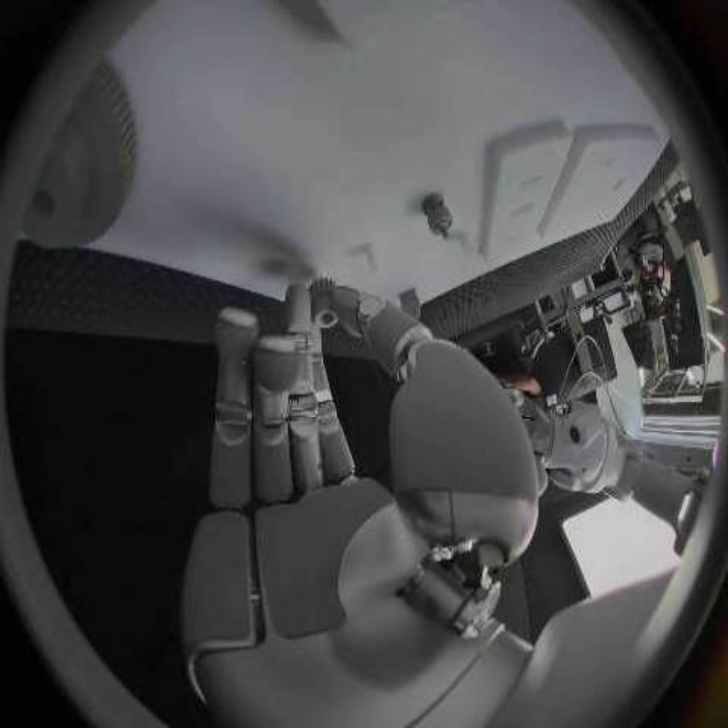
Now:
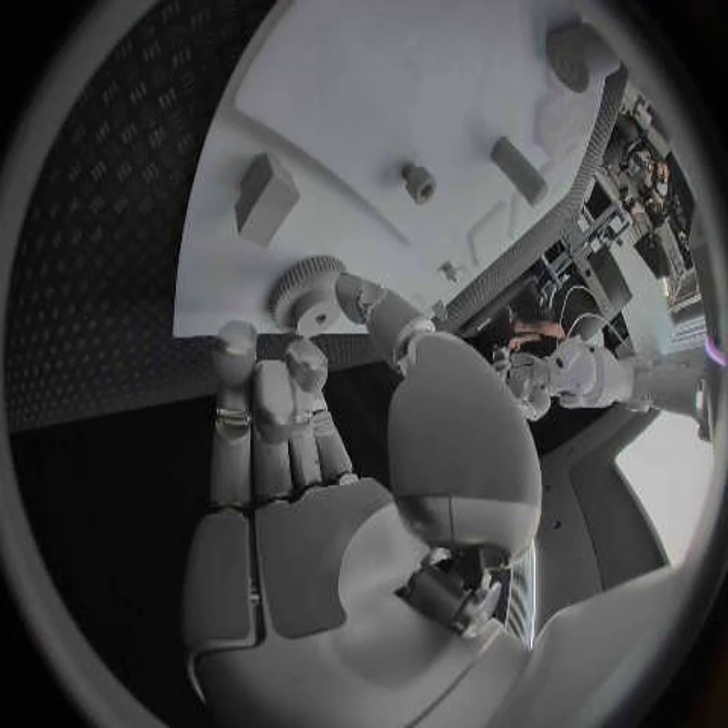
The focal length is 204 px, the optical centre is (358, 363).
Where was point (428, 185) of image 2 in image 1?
moved
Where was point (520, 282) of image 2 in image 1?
[507, 321]
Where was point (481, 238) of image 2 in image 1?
[510, 178]
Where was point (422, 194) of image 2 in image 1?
moved
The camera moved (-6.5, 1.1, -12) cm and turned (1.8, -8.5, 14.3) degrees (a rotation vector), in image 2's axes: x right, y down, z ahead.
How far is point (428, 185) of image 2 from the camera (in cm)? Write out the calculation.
Same point in image 1: it moved, so can't triangulate
Depth ≈ 7.7 cm
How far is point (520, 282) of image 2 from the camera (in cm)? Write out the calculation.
Same point in image 1: (507, 321)
Lens distortion: too large to triangulate
Depth ≈ 105.9 cm
